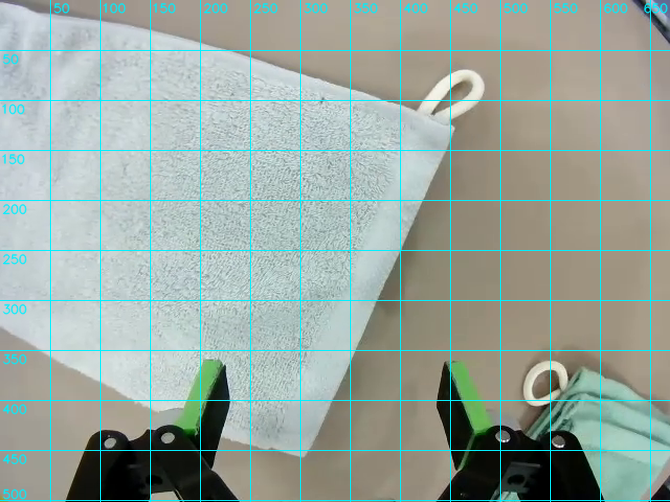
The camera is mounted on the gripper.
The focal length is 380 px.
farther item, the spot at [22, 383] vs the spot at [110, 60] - the spot at [22, 383]
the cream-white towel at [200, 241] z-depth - 16.1 centimeters
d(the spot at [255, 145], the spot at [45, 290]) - 13.9 centimeters
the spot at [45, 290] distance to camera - 16.1 centimeters
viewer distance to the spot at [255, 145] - 15.4 centimeters
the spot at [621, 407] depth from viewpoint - 18.4 centimeters
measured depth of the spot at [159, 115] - 14.9 centimeters
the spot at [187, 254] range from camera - 16.2 centimeters
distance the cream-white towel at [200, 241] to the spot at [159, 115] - 6.1 centimeters
